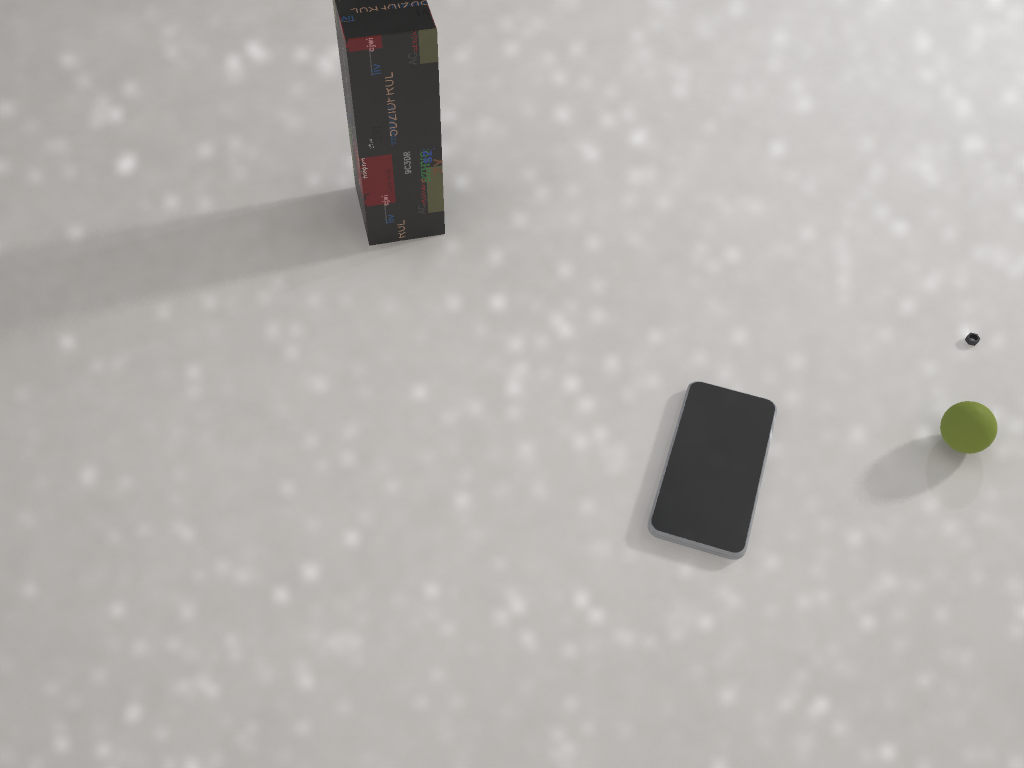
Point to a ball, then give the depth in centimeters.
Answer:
[968, 427], 77.1 centimeters

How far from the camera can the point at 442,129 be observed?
103.2 cm

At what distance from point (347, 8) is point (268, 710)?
1.672 feet

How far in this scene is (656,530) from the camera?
74.1cm

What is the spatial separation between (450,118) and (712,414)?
0.433 metres

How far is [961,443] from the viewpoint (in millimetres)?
777

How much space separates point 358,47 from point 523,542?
38.3cm

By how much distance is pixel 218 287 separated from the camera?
0.891 meters

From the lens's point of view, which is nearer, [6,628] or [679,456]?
[6,628]

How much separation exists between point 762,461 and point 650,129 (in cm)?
40.9

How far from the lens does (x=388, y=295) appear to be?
2.918ft

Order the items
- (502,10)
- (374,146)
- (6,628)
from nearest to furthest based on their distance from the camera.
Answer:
(6,628), (374,146), (502,10)

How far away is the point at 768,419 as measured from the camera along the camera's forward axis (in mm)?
805

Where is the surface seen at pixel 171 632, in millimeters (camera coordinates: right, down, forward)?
(-226, 165, 693)

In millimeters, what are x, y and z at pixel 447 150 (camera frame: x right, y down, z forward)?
(-63, -227, 1012)

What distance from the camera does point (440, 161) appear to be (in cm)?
87.3

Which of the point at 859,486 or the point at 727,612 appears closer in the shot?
the point at 727,612

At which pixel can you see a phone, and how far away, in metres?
(714, 470), 0.774 metres

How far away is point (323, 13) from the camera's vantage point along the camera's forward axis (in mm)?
1156
